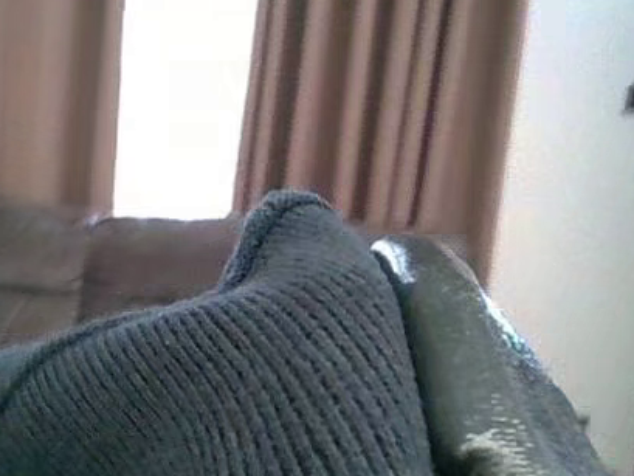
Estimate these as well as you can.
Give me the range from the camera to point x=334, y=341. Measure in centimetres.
From the lens, point x=334, y=341 is about 6.1 cm away.
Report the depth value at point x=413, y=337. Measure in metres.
The camera sees point x=413, y=337 at a depth of 0.066 m.
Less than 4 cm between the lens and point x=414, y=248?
No
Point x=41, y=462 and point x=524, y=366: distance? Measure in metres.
Point x=524, y=366 lies at a distance from point x=41, y=462 of about 0.053 m.
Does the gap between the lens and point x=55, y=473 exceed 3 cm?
Yes
